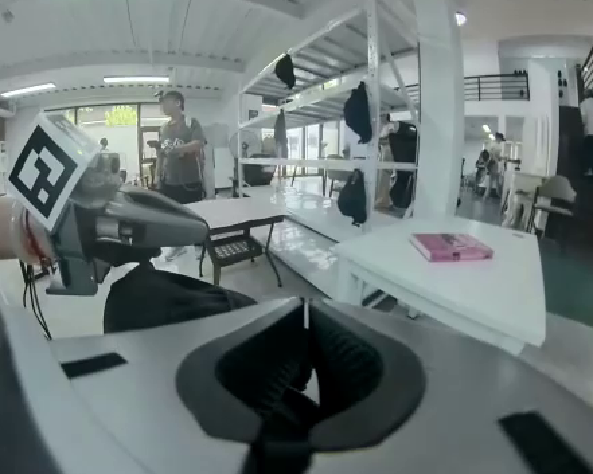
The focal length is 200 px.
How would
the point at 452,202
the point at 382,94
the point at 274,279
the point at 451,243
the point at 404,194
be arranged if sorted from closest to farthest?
the point at 451,243 → the point at 382,94 → the point at 452,202 → the point at 404,194 → the point at 274,279

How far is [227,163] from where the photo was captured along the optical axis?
5.011m

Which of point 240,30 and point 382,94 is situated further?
point 240,30

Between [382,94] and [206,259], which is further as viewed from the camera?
[206,259]

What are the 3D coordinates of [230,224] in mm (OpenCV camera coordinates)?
(-419, -70, 1263)

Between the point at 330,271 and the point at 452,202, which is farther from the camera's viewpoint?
the point at 330,271

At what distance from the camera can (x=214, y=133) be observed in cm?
458.3

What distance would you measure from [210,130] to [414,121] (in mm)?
5003

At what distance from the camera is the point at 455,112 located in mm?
761

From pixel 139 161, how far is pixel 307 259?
15.407ft

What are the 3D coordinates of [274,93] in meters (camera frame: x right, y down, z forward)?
(-0.281, -1.665, 1.983)

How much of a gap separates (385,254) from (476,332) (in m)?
0.328

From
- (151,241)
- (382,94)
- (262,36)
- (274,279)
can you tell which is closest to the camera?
(151,241)

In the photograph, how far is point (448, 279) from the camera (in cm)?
44.0

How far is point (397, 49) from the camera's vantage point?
0.902m

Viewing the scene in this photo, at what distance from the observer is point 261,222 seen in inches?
54.20

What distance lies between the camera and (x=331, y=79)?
1.565 m

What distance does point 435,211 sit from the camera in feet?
3.375

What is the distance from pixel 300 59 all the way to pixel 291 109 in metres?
0.457

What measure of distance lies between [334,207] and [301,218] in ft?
1.341

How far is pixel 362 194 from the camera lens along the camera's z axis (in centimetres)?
89.1

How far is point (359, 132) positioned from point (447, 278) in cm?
69.7

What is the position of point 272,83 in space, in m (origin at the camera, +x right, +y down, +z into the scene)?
(-0.275, -1.539, 1.681)
